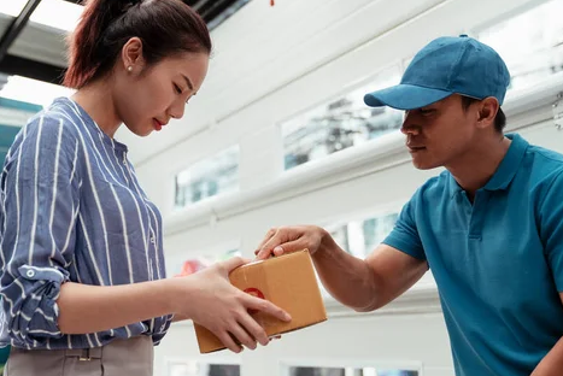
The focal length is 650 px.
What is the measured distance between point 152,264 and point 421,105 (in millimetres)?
767

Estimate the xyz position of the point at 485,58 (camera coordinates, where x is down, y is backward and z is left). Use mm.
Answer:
(-319, -1596, -501)

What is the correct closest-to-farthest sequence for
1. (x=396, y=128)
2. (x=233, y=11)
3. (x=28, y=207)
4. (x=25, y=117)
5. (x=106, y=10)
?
1. (x=28, y=207)
2. (x=106, y=10)
3. (x=396, y=128)
4. (x=233, y=11)
5. (x=25, y=117)

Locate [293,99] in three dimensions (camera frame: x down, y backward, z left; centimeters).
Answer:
(-57, -413, -8)

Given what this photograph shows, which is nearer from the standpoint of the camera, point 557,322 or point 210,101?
point 557,322

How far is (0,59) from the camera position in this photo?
609 cm

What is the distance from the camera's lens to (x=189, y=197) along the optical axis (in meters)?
5.38

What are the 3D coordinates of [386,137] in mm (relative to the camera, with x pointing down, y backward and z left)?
(-260, -3361, -543)

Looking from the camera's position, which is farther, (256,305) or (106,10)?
(106,10)

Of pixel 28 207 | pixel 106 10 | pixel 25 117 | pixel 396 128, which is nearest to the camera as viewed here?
pixel 28 207

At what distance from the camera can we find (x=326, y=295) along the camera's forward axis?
368cm

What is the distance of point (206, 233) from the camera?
487 cm

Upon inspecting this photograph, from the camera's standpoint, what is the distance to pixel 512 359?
4.80 ft

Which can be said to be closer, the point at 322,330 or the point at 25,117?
the point at 322,330

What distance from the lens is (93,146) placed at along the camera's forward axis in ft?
3.85

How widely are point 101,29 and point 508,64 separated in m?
2.10

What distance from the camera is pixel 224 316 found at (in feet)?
3.42

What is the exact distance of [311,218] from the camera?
150 inches

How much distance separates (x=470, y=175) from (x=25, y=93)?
252 inches

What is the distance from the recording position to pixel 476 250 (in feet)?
5.17

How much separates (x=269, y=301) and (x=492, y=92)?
0.83 metres

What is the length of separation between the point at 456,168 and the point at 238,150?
3.14 m

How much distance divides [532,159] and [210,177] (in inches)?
146
